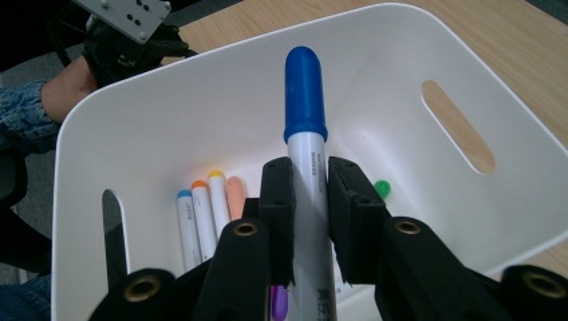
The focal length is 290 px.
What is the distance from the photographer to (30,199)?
0.990m

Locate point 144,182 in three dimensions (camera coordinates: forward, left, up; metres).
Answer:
(0.251, 0.120, -0.018)

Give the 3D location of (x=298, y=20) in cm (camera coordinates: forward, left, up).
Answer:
(41.6, -2.2, 20.3)

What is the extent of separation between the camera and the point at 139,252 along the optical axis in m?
0.213

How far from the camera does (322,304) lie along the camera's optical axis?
0.278 feet

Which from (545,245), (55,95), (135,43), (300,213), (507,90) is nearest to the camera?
(300,213)

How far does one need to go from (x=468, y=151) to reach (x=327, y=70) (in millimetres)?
181

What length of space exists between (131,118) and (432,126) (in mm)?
233

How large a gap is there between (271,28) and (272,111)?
0.665ft

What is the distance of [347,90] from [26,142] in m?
0.352

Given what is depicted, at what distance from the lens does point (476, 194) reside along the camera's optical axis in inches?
8.21

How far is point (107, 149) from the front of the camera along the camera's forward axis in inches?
8.24

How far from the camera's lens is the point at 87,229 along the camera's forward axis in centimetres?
16.8

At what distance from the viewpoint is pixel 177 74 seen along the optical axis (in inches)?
7.97

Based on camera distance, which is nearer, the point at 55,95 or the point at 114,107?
the point at 114,107

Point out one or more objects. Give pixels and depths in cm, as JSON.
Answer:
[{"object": "blue-capped marker", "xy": [306, 153], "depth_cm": 10.6}, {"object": "white bin", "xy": [417, 40], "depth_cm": 21.5}]

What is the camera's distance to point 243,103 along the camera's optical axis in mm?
249

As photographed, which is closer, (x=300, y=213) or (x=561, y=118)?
(x=300, y=213)
